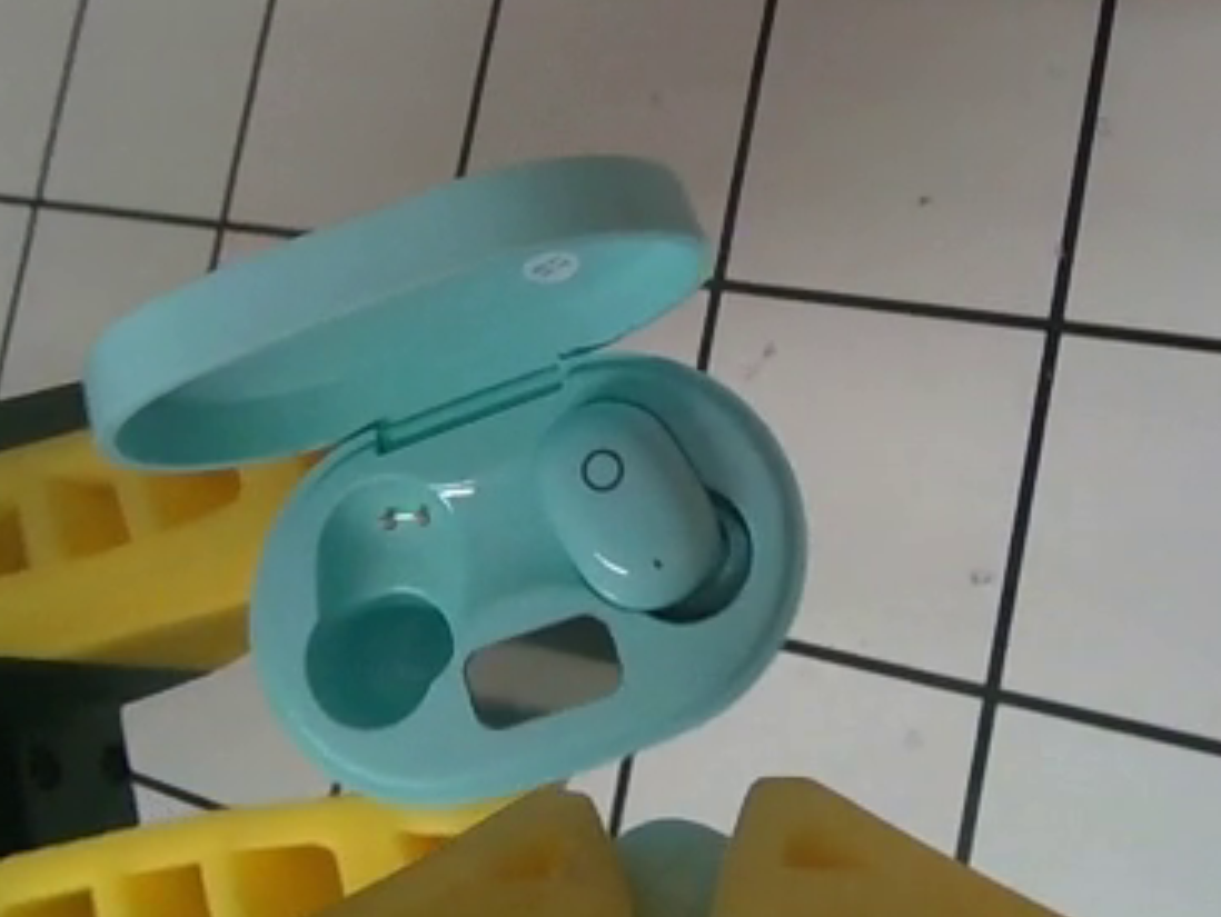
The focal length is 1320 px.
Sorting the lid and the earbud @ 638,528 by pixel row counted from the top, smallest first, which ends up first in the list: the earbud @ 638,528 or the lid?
the lid

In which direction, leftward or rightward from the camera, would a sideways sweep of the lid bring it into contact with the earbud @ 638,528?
rightward

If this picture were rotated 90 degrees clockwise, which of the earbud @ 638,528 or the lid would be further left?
the earbud

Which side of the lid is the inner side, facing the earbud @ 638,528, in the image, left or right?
right

